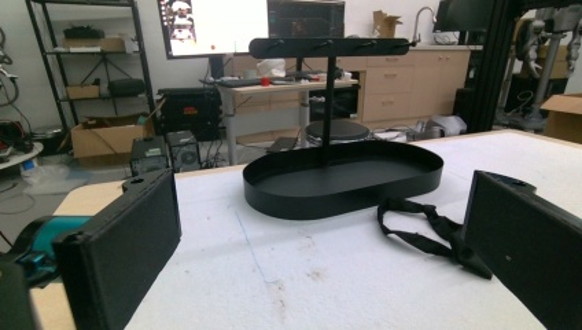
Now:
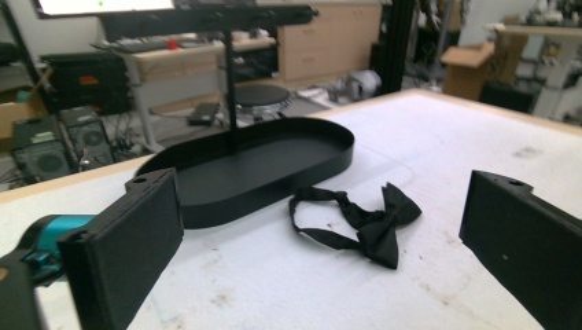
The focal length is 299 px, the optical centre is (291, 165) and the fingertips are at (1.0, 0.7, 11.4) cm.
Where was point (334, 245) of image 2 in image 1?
[423, 248]
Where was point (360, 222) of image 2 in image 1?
[450, 232]
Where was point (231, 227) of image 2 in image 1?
[322, 223]
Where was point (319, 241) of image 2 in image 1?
[408, 242]
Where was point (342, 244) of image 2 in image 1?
[432, 247]
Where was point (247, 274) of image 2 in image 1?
[338, 260]
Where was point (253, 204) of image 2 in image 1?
[342, 207]
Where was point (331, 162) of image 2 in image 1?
[418, 180]
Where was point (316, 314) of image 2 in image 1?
[405, 301]
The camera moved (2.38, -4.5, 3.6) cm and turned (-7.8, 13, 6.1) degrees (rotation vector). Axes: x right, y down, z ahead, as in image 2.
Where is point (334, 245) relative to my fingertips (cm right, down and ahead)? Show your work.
Same point in image 1: (423, 248)
Lens distortion: small
Without the rotation = (423, 248) rotated by (7.8, -13, -6.1) degrees = (351, 192)
Shift in y = 192 - 245 = -53 px
Pixels from centre = 192 - 165 = 27 px
Depth = (focal length · move down - pixels from centre · move ahead) / shift = (299 · (-4.5) - 27 · 3.6) / (-53) = (-1345.5 - 97.2) / (-53) = -1442.7 / (-53) = 27.2 cm
Right of the camera = (x - centre x) · depth / focal length = (334 - 291) · 27.2 / 299 = 3.9 cm
Down from the camera = (y - centre y) · depth / focal length = (245 - 165) · 27.2 / 299 = 7.3 cm
Offset = (right, down, depth) - fingertips = (3.9, 7.3, 27.2) - (1.0, 0.7, 11.4) = (2.9, 6.6, 15.8) cm
Between the fingers? no
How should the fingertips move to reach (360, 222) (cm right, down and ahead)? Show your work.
Same point in image 1: (450, 232)
Lens distortion: small
Without the rotation = (450, 232) rotated by (7.8, -13, -6.1) degrees = (373, 174)
Shift in y = 174 - 222 = -48 px
Pixels from centre = 174 - 165 = 9 px
Depth = (focal length · move down - pixels from centre · move ahead) / shift = (299 · (-4.5) - 9 · 3.6) / (-48) = (-1345.5 - 32.4) / (-48) = -1377.9 / (-48) = 28.7 cm
Right of the camera = (x - centre x) · depth / focal length = (360 - 291) · 28.7 / 299 = 6.6 cm
Down from the camera = (y - centre y) · depth / focal length = (222 - 165) · 28.7 / 299 = 5.5 cm
Offset = (right, down, depth) - fingertips = (6.6, 5.5, 28.7) - (1.0, 0.7, 11.4) = (5.6, 4.8, 17.3) cm
Between the fingers? no
